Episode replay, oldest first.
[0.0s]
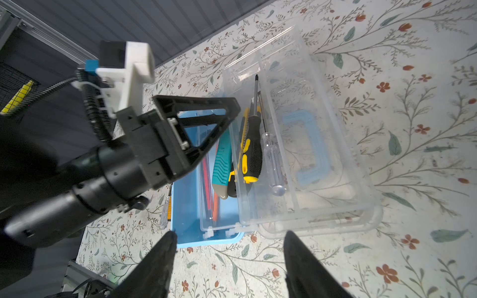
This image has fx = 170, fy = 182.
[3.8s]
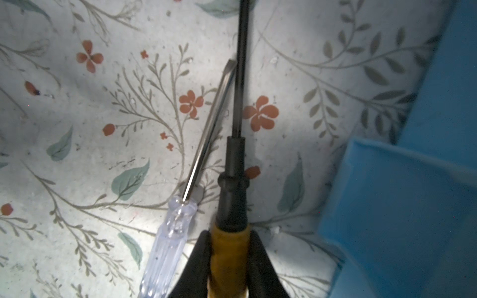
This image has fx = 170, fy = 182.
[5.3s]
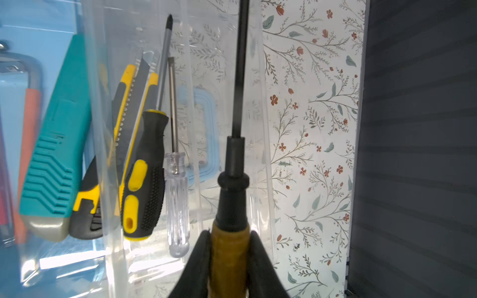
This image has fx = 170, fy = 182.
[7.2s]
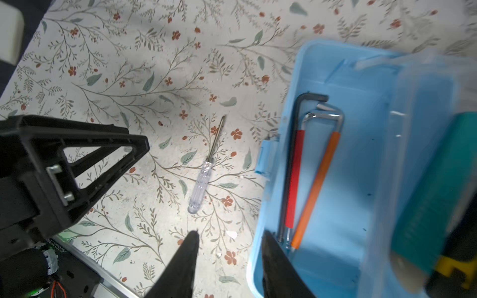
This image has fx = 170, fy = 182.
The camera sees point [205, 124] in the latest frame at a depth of 26.8 cm.
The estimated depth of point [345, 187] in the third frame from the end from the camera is 7.5 cm.
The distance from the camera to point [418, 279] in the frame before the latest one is 29.9 cm.
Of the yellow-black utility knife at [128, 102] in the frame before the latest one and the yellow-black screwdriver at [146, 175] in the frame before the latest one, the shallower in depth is the yellow-black screwdriver.
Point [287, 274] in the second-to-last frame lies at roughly 30.2 cm from the camera.
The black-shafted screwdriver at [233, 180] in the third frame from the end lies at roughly 7.9 cm from the camera.
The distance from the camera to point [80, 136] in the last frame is 11.8 cm.
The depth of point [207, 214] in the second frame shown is 9.9 cm.
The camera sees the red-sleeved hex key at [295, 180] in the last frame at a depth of 23.2 cm.
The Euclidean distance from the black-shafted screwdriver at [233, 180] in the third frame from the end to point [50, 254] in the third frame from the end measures 14.8 cm.
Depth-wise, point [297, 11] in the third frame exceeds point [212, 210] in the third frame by 4.9 cm.
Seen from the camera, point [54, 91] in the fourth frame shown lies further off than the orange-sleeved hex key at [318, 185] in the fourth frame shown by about 8.4 cm.
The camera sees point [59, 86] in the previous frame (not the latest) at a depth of 13.2 cm.
